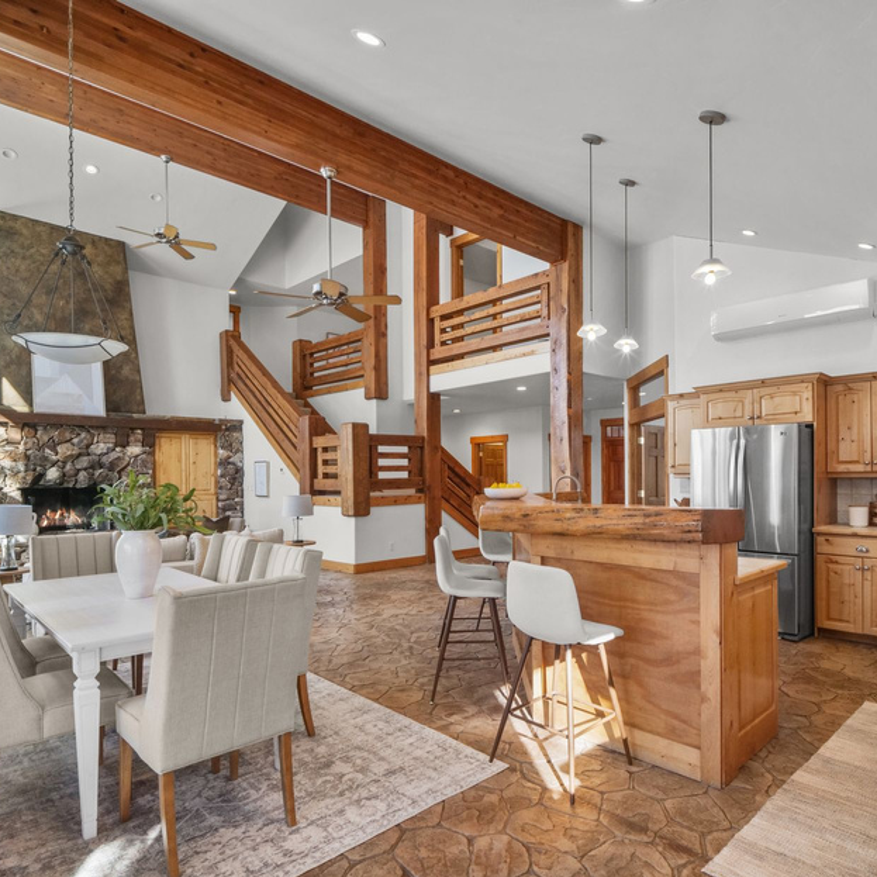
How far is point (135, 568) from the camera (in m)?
2.963
